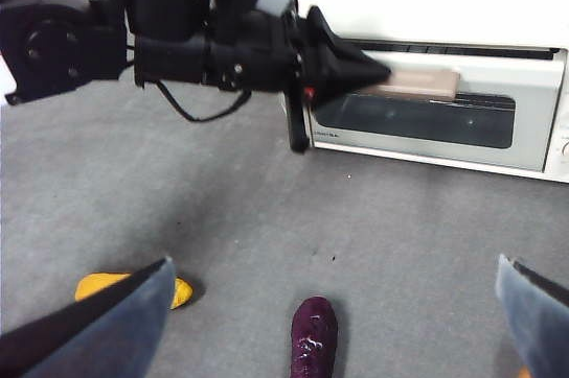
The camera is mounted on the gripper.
Question: Is the eggplant near (312, 358) at a distance of at most 5.7 in from the gripper's fingertips, in a straight line? (yes/no)
Answer: No.

Question: what sideways direction should the handle near (419, 88) move in to be centred in the image horizontally?
Answer: left

Question: The eggplant near (312, 358) won't move. To reach it, does the handle near (419, 88) go up or down in the image?
Answer: down

